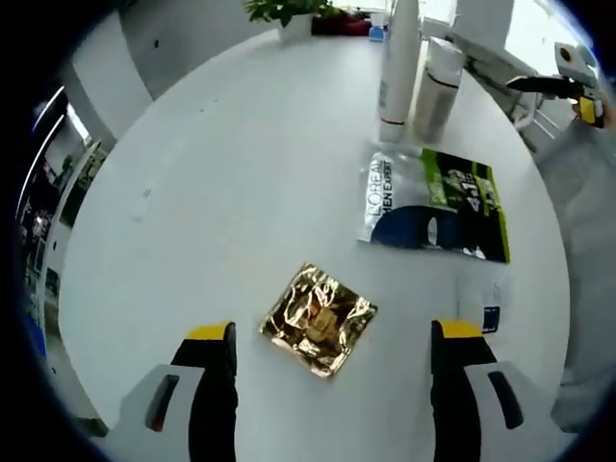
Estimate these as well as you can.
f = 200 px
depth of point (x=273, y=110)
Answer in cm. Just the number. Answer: 24.7
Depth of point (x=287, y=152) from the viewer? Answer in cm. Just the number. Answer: 20.3
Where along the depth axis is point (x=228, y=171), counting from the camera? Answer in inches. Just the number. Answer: 7.8
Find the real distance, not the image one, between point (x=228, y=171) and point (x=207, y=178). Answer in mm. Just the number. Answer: 30
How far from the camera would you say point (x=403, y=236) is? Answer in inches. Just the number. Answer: 6.0
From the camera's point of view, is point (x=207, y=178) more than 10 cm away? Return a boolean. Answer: True
